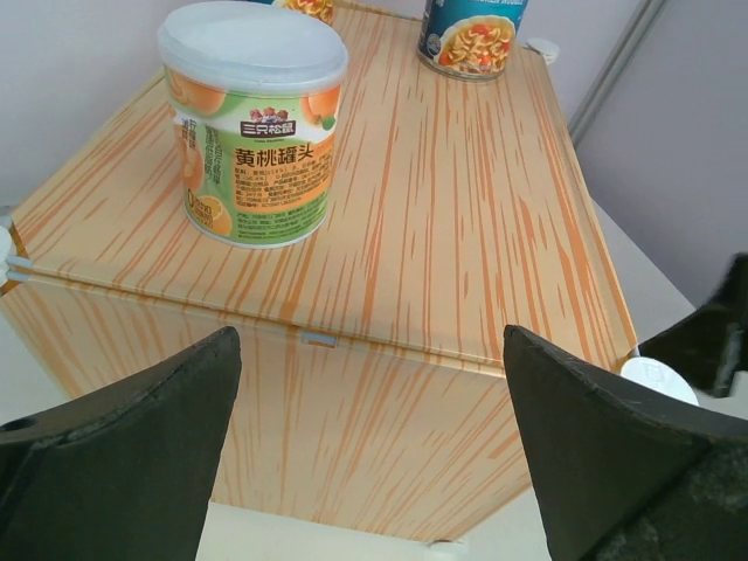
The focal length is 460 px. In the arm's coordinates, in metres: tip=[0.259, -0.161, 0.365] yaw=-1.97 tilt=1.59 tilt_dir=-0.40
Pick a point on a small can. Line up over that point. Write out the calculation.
Small can: pixel (465, 40)
Spot straight below the gripper: (351, 391)
Error right in the image ~ 0.081 m
Error up in the image ~ 0.311 m
Image right, in the arm's axes = (cos(yaw), sin(yaw)) = (cos(-1.97), sin(-1.97)) = (-0.389, -0.921)
Image up, in the arm's axes = (-sin(yaw), cos(yaw)) = (0.921, -0.389)
Move = error right * image right + error up * image up = 0.081 * (-0.389, -0.921) + 0.311 * (0.921, -0.389) = (0.255, -0.196) m
New position = tip + move = (0.259, -0.161) + (0.255, -0.196) = (0.514, -0.357) m
Distance to move = sqrt(0.255**2 + (-0.196)**2) = 0.322 m
Lined up before the move (within 0.02 m)? 0.322 >= 0.02, so no
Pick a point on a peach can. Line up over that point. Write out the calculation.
Peach can: pixel (253, 94)
Spot straight below the gripper: (351, 391)
Error right in the image ~ -0.051 m
Error up in the image ~ 0.082 m
Image right, in the arm's axes = (cos(yaw), sin(yaw)) = (cos(-1.97), sin(-1.97)) = (-0.389, -0.921)
Image up, in the arm's axes = (-sin(yaw), cos(yaw)) = (0.921, -0.389)
Move = error right * image right + error up * image up = -0.051 * (-0.389, -0.921) + 0.082 * (0.921, -0.389) = (0.095, 0.015) m
New position = tip + move = (0.259, -0.161) + (0.095, 0.015) = (0.354, -0.146) m
Distance to move = sqrt(0.095**2 + 0.015**2) = 0.096 m
Lined up before the move (within 0.02 m)? 0.096 >= 0.02, so no
